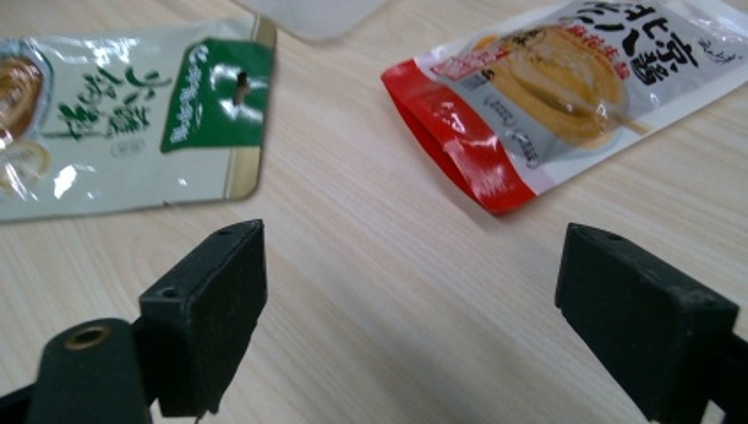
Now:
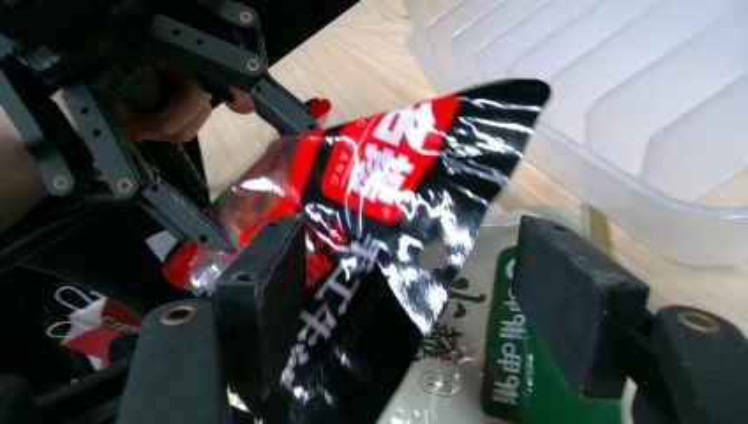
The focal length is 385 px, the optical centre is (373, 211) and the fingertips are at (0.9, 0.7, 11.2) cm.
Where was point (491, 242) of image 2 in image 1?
[177, 42]
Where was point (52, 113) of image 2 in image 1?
out of view
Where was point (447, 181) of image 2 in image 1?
out of view
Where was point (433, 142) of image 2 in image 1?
out of view
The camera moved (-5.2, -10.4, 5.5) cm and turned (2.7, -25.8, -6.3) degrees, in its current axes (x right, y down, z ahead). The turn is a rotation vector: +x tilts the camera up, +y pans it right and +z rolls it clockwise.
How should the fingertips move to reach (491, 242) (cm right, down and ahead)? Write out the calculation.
Match in image 1: (177, 42)
Lens distortion: small
Without the rotation = (177, 42) rotated by (-2.7, 25.8, 6.3) degrees = (382, 70)
Parallax in y = 70 − 242 = -172 px
Pixels from centre = 70 − 211 = -141 px
Depth = (focal length × move down − pixels from centre × move ahead) / parallax = (385 × (-10.4) − (-141) × 5.5) / (-172) = (-4004 − (-775.5)) / (-172) = -3228.5 / (-172) = 18.8 cm
Right of the camera = (x − centre x) × depth / focal length = (491 − 373) × 18.8 / 385 = 5.8 cm
Down from the camera = (y − centre y) × depth / focal length = (242 − 211) × 18.8 / 385 = 1.5 cm
Offset = (right, down, depth) − fingertips = (5.8, 1.5, 18.8) − (0.9, 0.7, 11.2) = (4.9, 0.8, 7.6) cm
Would the fingertips close on that exact spot? no
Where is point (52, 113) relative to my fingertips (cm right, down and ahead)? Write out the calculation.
Match in image 1: out of view, so can't triangulate
Depth ≈ 15.1 cm
Right of the camera ≈ -12.8 cm
Down from the camera ≈ -3.9 cm
Offset = (right, down, depth) − fingertips = (-12.8, -3.9, 15.1) − (0.9, 0.7, 11.2) = (-13.7, -4.6, 3.9) cm
Would the fingertips close on that exact spot? no
